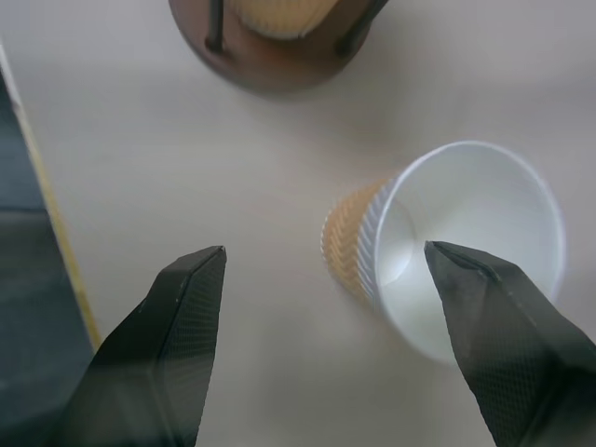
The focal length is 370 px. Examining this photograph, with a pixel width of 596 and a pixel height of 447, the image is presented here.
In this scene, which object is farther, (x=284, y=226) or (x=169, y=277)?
(x=284, y=226)

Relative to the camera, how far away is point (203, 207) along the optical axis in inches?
7.42

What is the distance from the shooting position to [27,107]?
0.557 feet

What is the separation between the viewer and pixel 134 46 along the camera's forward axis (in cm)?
17.9

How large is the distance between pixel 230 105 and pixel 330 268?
101mm

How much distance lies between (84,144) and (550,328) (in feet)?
0.63

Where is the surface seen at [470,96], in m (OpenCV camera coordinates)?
(0.109, -0.079, 0.226)

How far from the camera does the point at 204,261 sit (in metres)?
0.09

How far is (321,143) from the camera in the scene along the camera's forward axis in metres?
0.20

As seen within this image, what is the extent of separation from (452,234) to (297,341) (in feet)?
0.32

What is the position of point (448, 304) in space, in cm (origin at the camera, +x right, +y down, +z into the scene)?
(3.8, 2.0, 8.9)

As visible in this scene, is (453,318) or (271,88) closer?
(453,318)

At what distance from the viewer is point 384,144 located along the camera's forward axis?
211mm

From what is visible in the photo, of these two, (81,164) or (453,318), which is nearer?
(453,318)

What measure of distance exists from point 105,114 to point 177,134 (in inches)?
1.37

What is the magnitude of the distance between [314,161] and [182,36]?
9.1cm

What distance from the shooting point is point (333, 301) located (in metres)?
0.20

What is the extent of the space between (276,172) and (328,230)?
0.04m

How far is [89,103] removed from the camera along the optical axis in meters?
0.18

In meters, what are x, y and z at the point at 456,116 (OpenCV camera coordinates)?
(0.099, -0.066, 0.224)

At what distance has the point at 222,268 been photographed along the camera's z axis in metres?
0.10
